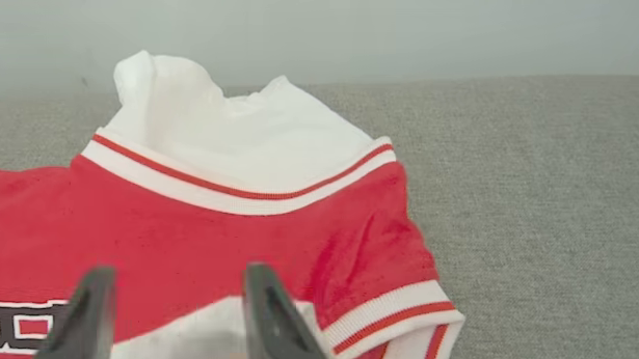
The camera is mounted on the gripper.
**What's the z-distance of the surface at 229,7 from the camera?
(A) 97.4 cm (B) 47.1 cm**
(B) 47.1 cm

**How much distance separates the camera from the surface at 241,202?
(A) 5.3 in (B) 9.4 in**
(B) 9.4 in

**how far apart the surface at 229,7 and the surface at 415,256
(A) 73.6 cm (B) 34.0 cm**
(B) 34.0 cm

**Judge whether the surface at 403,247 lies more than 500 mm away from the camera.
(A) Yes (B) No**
(B) No

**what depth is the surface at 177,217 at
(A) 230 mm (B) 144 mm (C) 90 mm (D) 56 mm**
(A) 230 mm

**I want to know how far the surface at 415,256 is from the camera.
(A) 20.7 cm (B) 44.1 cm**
(A) 20.7 cm

